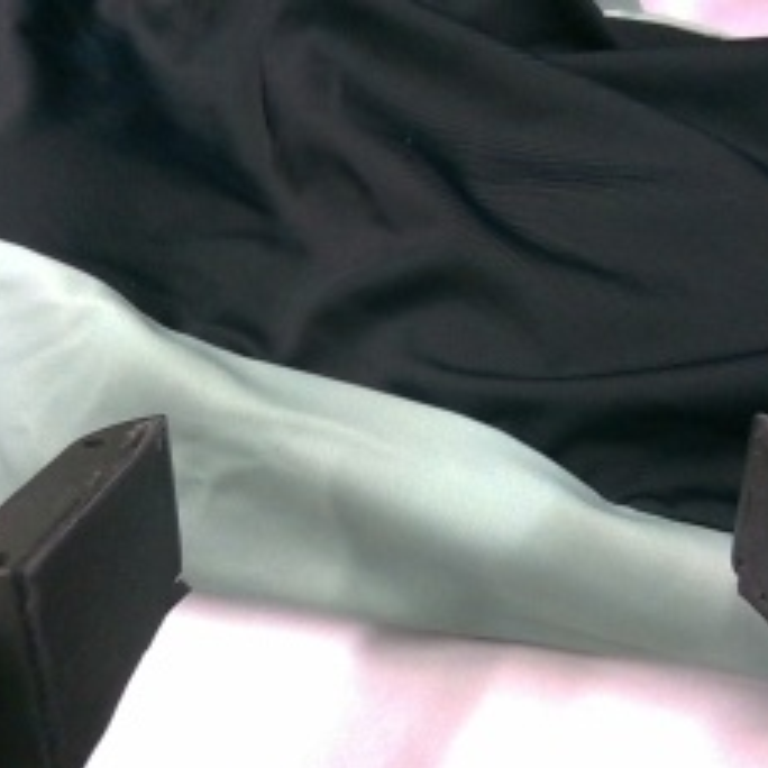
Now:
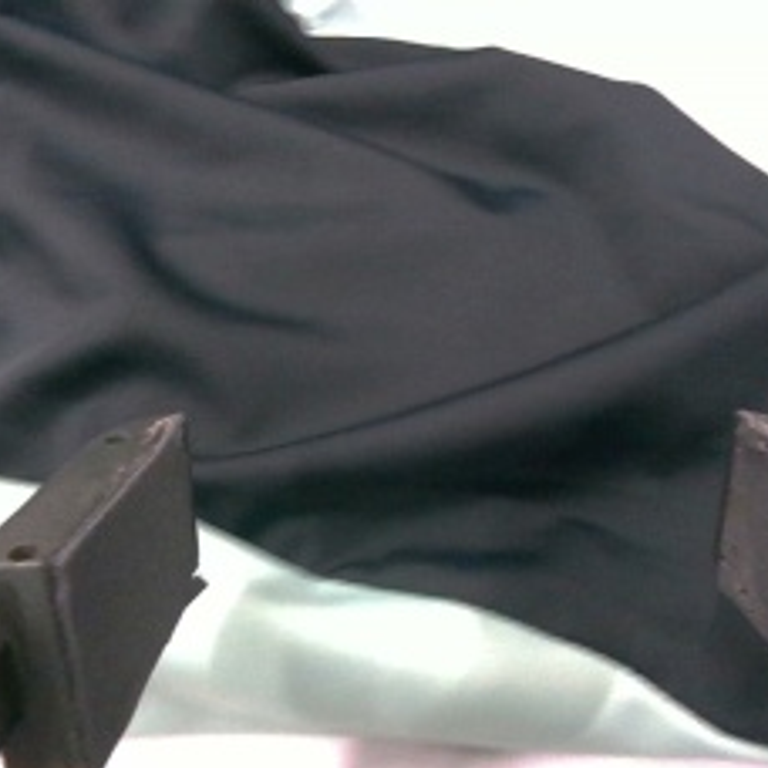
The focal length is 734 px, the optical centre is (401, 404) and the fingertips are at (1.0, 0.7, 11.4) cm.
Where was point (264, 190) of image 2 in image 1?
[571, 148]
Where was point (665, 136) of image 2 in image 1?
out of view
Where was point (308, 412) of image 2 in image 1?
[612, 351]
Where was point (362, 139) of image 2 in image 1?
[667, 112]
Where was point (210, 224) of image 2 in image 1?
[519, 174]
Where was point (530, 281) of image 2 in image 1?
out of view
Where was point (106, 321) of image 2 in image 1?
[427, 248]
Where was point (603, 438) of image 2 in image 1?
out of view
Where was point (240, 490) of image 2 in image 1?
[554, 410]
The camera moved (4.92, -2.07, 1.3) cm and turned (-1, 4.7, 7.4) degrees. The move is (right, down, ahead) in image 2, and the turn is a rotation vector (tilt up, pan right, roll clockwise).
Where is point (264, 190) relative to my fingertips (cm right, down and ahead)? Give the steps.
Match in image 1: (571, 148)
Lens distortion: small
With the camera's turn undone = (571, 148) rotated by (1, -4.7, -7.4) degrees = (475, 121)
Parallax in x = 475 - 264 = 211 px
Pixels from centre = 475 - 401 = 74 px
Depth = (focal length * move right - pixels from centre * move ahead) / parallax = (734 * 4.92 - 74 * 1.3) / 211 = (3611.28 - 96.2) / 211 = 3515.08 / 211 = 16.7 cm
Right of the camera = (x - centre x) * depth / focal length = (264 - 401) * 16.7 / 734 = -3.1 cm
Down from the camera = (y - centre y) * depth / focal length = (190 - 404) * 16.7 / 734 = -4.9 cm
Offset = (right, down, depth) - fingertips = (-3.1, -4.9, 16.7) - (1.0, 0.7, 11.4) = (-4.1, -5.6, 5.3) cm
Between the fingers? no
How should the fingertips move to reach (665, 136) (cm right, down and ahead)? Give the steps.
Match in image 1: out of view, so can't triangulate
Depth ~ 16.3 cm
Right of the camera = (x - centre x) * depth / focal length = (665 - 401) * 16.3 / 734 = 5.9 cm
Down from the camera = (y - centre y) * depth / focal length = (136 - 404) * 16.3 / 734 = -6.0 cm
Offset = (right, down, depth) - fingertips = (5.9, -6.0, 16.3) - (1.0, 0.7, 11.4) = (4.9, -6.7, 4.9) cm
Between the fingers? no
